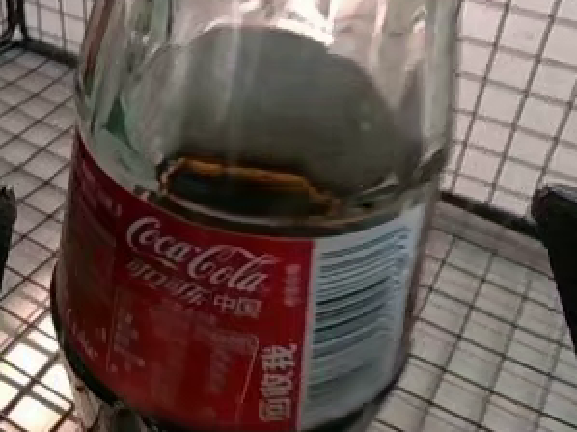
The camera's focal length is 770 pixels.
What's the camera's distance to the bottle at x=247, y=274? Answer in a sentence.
The range from the camera to the bottle at x=247, y=274 is 3.5 in.
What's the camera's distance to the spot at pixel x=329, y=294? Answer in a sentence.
The range from the camera to the spot at pixel x=329, y=294 is 3.6 in.
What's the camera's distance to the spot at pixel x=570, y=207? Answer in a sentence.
The range from the camera to the spot at pixel x=570, y=207 is 3.8 in.
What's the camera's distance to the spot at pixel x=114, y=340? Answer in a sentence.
The range from the camera to the spot at pixel x=114, y=340 is 3.8 in.
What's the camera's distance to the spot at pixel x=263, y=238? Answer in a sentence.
The range from the camera to the spot at pixel x=263, y=238 is 3.4 in.
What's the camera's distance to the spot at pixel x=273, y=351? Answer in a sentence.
The range from the camera to the spot at pixel x=273, y=351 is 3.7 in.
